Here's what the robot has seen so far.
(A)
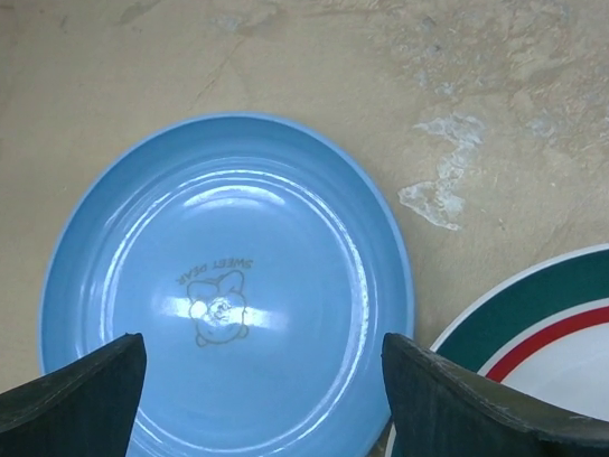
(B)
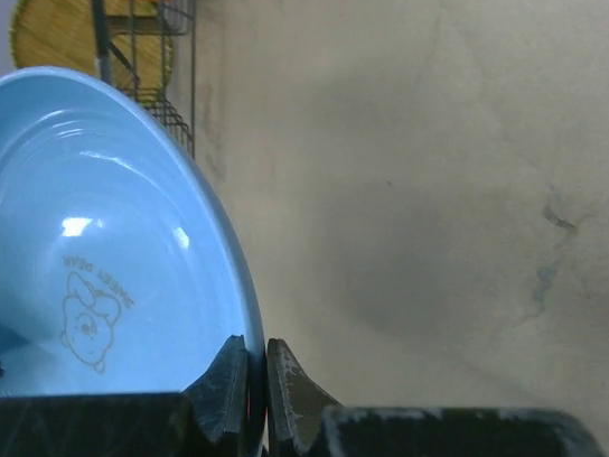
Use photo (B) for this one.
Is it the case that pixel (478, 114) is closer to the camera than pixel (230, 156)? yep
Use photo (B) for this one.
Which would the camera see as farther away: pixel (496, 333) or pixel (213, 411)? pixel (496, 333)
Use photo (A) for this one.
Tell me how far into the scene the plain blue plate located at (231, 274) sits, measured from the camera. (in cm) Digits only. 25.6
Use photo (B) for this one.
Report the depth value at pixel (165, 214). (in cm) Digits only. 16.4
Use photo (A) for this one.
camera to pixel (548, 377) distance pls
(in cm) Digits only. 19.4
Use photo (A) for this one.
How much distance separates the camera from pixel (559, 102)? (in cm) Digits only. 23.7
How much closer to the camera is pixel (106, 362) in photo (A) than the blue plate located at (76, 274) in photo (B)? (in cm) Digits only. 8.1
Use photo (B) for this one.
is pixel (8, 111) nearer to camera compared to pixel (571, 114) nope
